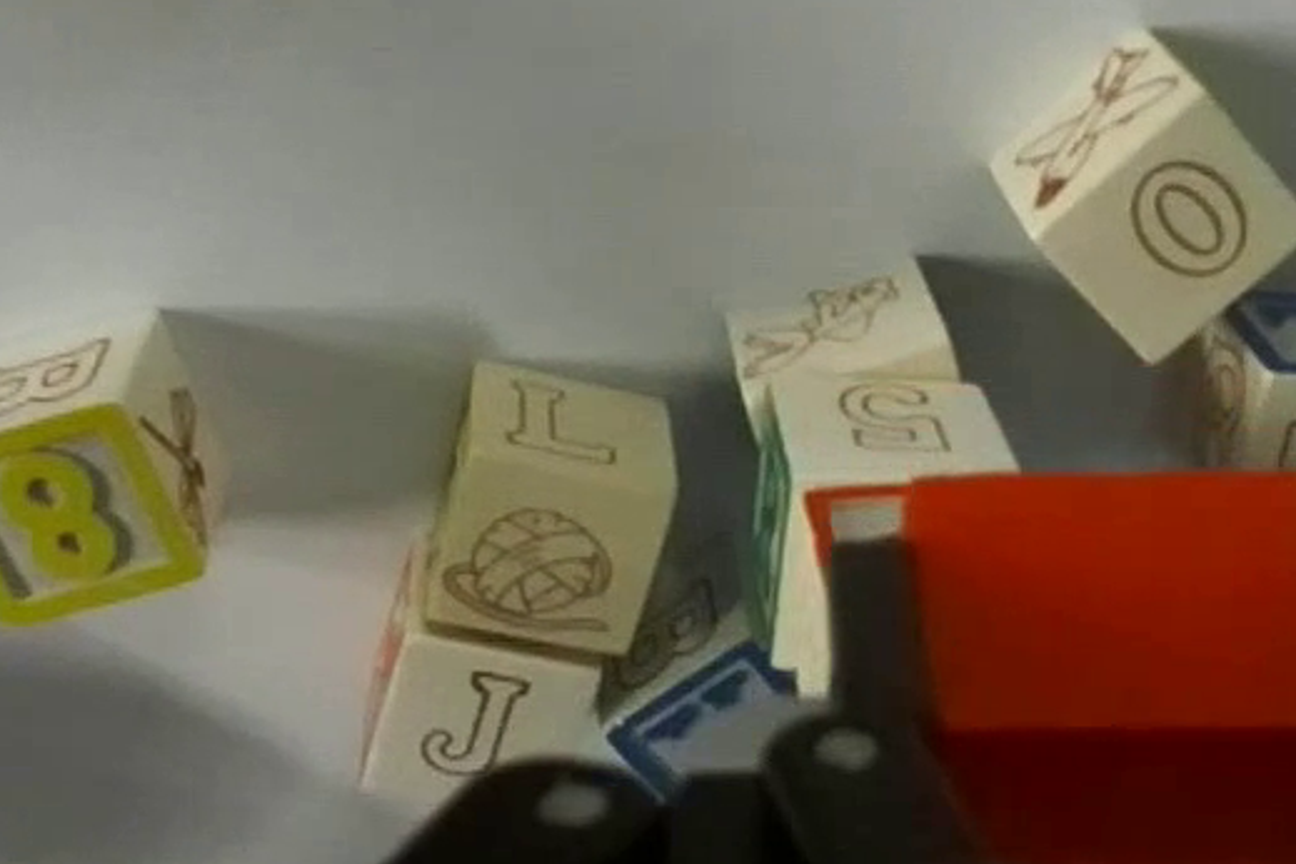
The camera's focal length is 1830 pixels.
[INFO] closer to camera (the orange block at pixel (1152, 680) vs the lettered block at pixel (1162, 218)): the orange block
